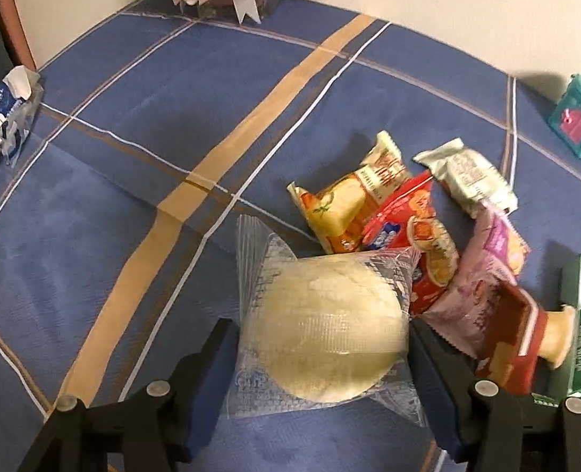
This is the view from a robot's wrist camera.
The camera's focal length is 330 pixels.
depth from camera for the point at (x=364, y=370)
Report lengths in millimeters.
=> 99 mm.
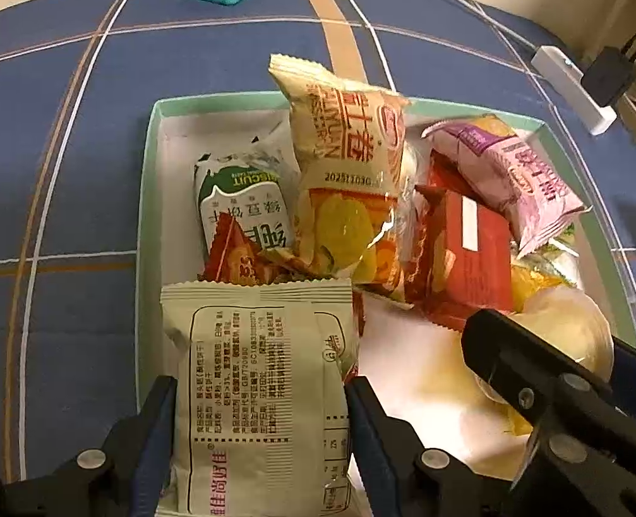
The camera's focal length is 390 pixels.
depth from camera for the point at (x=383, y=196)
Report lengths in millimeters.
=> 138 mm.
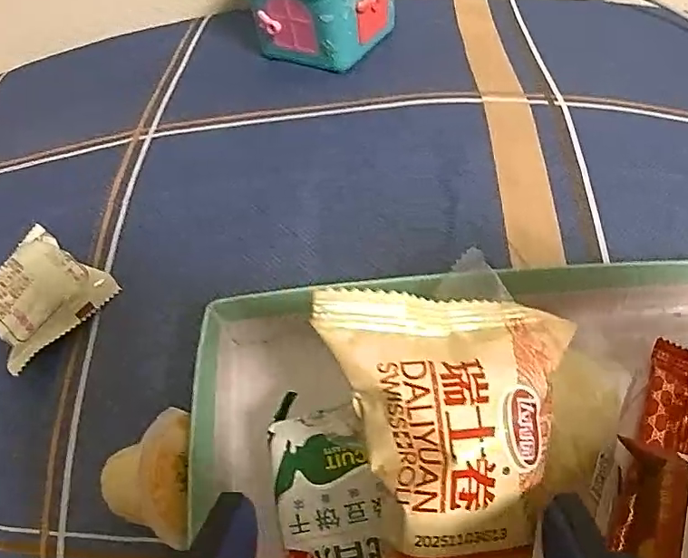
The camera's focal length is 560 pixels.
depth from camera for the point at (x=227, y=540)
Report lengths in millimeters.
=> 96 mm.
